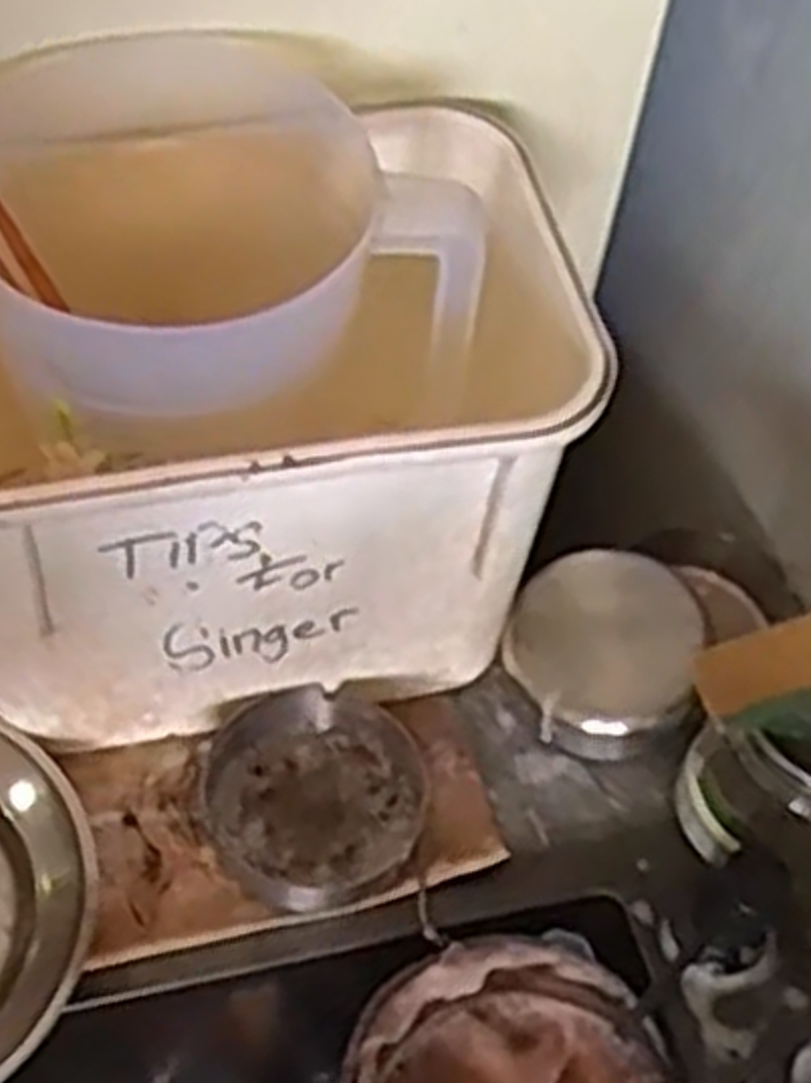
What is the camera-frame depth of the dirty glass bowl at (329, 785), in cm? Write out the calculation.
Edge pixels: (199, 799), (429, 799)
Actual span parallel to the image plane ≈ 10.4 cm
Span in the image = 429 - 199 = 230 px
Focal length ≈ 1440 px
Distance = focal length * actual span / span in the image = 1440 * 10.4 / 230 = 65.1 cm
